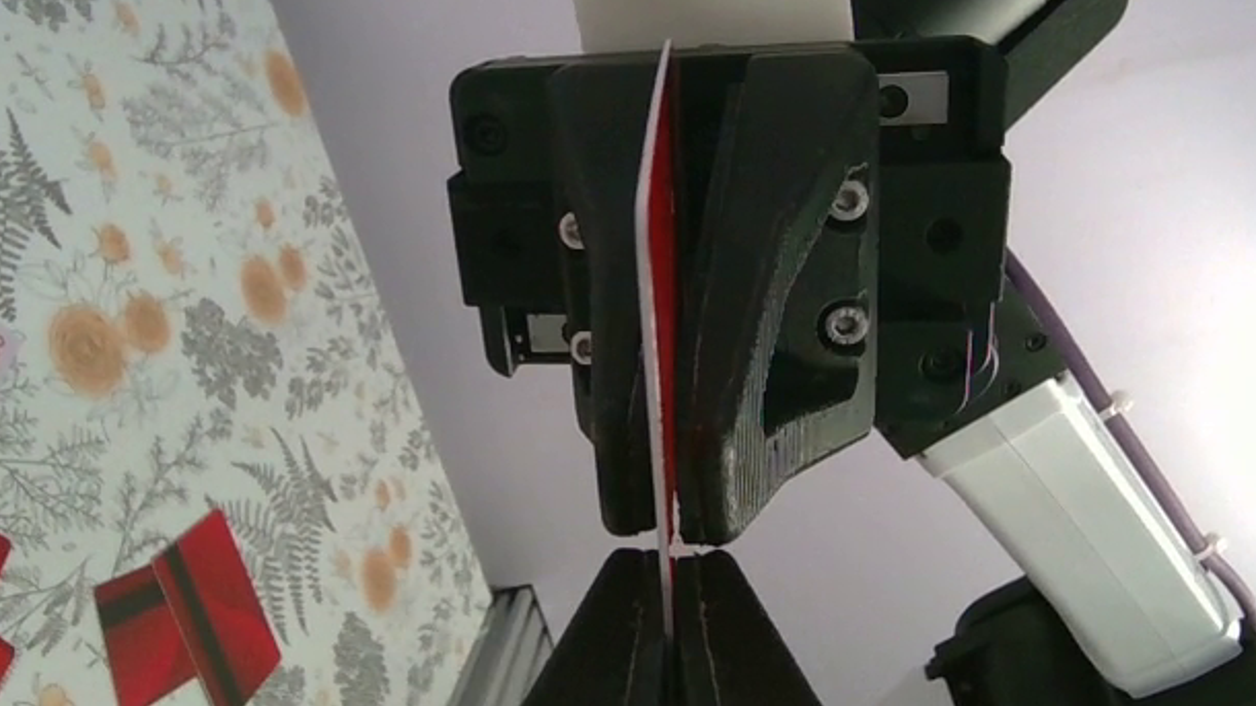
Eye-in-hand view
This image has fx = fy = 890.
Q: From the camera, how far is the red card near (200, 567)?
1) 40.8cm
2) 83.1cm
A: 1
Q: How long is the red card near (200, 567) from one end to the other?
1) 4.4cm
2) 8.4cm
A: 2
